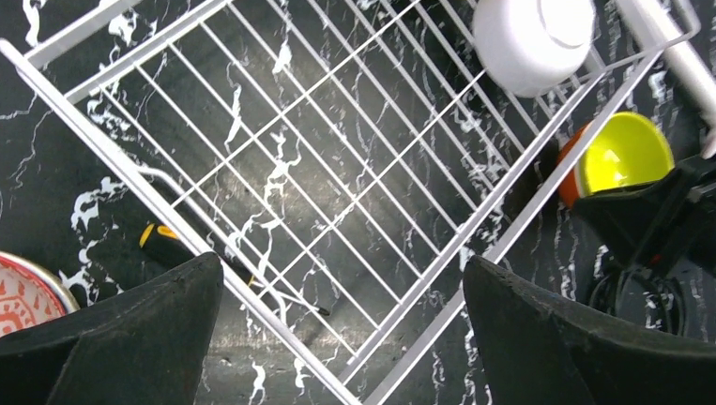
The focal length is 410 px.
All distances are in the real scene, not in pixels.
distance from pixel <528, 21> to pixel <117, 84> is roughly 32 cm
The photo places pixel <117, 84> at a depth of 30 cm.
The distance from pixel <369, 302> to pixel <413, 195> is 11 cm.
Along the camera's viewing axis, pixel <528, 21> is 33 cm out.
